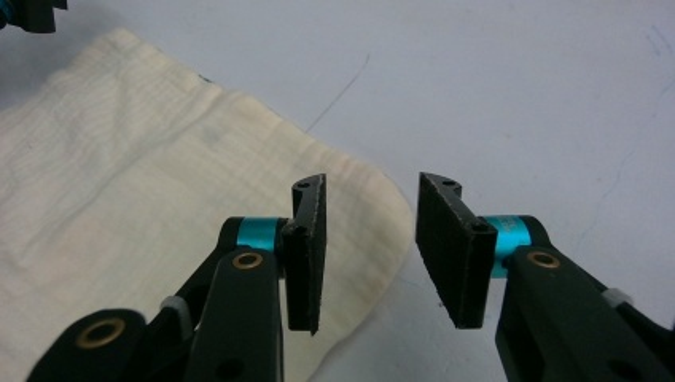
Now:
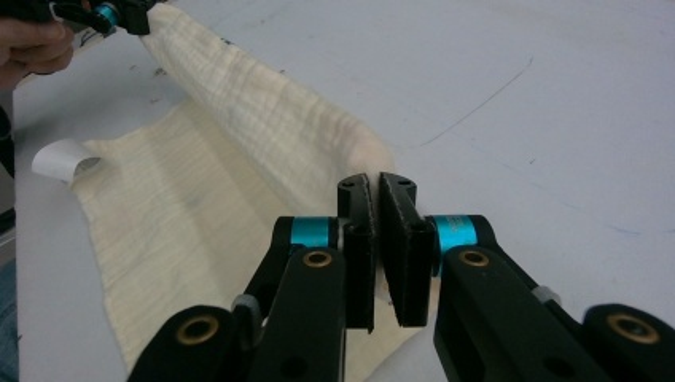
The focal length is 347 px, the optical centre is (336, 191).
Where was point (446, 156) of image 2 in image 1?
hidden
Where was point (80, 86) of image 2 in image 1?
out of view
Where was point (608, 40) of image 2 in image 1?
[454, 24]
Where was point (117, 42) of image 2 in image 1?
out of view
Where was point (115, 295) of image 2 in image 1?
out of view
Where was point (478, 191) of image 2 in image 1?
hidden
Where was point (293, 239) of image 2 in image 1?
on the gripper
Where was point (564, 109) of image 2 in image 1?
[403, 129]
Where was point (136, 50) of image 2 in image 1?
out of view
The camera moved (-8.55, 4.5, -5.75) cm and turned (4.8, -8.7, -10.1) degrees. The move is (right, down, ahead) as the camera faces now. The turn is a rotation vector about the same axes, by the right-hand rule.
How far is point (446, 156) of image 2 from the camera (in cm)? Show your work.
In image 1: hidden, so can't triangulate
Depth by eye ≈ 22.0 cm
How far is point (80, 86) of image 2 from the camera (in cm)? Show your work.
In image 1: out of view, so can't triangulate
Depth by eye ≈ 40.6 cm
